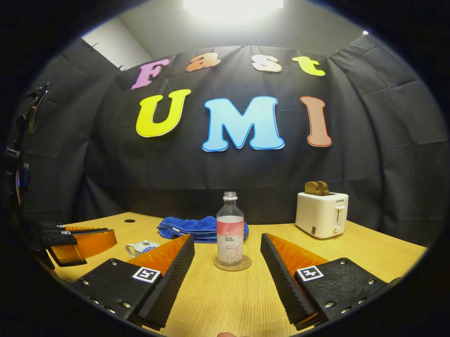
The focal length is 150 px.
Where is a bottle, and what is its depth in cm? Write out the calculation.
Pixel: (229, 216)
Edges: (216, 228), (243, 228)
Span in pixels = 243 - 216 = 27 px
Real span ≈ 5.5 cm
Depth = focal length * real span / span in pixels = 150 * 5.5 / 27 = 30.6 cm
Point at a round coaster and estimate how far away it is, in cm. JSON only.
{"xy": [246, 262], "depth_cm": 29.5}
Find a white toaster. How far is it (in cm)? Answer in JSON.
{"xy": [321, 216], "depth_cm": 37.8}
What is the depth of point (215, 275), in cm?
24.4
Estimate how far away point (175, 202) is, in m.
0.679
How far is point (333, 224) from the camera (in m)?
0.354
